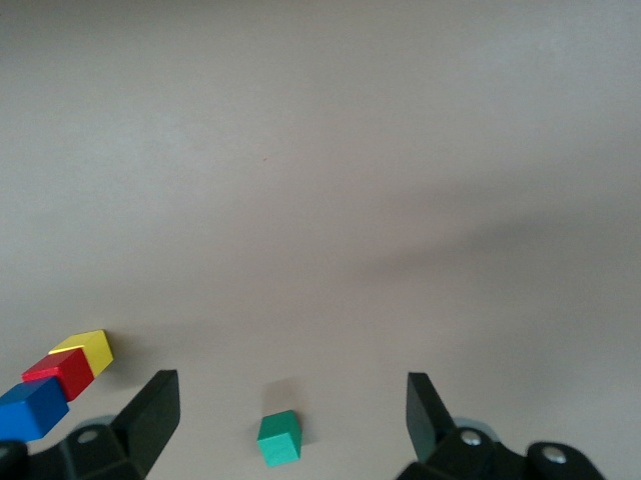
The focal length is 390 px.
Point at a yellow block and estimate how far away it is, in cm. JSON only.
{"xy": [94, 344], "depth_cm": 52.5}
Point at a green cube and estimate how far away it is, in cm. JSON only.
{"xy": [278, 435], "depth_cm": 53.5}
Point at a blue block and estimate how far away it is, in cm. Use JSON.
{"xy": [34, 405], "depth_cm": 41.6}
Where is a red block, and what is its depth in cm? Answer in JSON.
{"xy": [67, 365], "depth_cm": 47.0}
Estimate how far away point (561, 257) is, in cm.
53.0
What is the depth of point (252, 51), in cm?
47.1
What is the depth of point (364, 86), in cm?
48.1
